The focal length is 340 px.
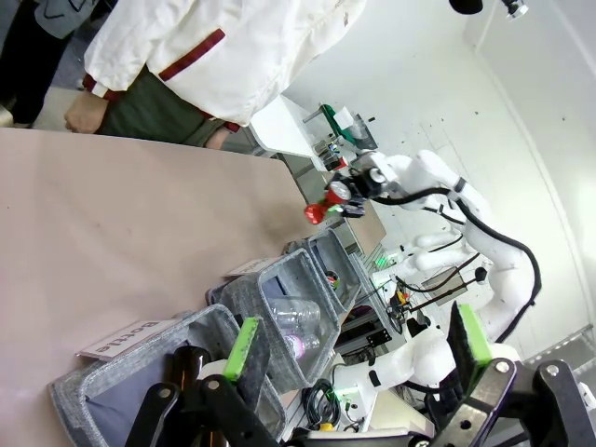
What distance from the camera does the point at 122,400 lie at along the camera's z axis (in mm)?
333

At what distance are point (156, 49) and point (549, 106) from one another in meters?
3.569

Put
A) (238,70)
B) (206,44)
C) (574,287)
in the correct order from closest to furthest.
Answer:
(206,44)
(238,70)
(574,287)

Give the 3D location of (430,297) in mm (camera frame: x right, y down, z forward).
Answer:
(989, 514, 2352)

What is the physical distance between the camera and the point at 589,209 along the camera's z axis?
8.180 feet

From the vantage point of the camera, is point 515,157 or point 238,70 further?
point 515,157

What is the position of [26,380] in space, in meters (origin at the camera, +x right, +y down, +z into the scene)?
(-0.286, 0.160, 0.245)

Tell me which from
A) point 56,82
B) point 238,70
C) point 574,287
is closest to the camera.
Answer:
point 238,70

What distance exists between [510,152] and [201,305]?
356.2cm

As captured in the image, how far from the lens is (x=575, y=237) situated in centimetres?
273.5

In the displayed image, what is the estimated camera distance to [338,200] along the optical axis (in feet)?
2.660

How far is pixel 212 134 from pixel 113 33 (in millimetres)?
388

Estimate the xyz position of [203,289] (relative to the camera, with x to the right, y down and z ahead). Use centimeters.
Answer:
(-16.6, 10.7, 57.3)

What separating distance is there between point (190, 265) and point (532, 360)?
3.943 metres

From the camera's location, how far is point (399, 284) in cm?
224.3

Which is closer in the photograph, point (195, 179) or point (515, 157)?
point (195, 179)

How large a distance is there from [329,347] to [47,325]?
53.6 cm

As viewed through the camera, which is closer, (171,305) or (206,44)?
(171,305)

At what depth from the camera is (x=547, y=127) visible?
8.838 ft

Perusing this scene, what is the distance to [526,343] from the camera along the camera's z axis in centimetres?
298.7

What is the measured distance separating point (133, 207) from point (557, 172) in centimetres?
376.6

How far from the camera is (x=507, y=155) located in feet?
9.936

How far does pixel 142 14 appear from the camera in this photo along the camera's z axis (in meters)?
0.447
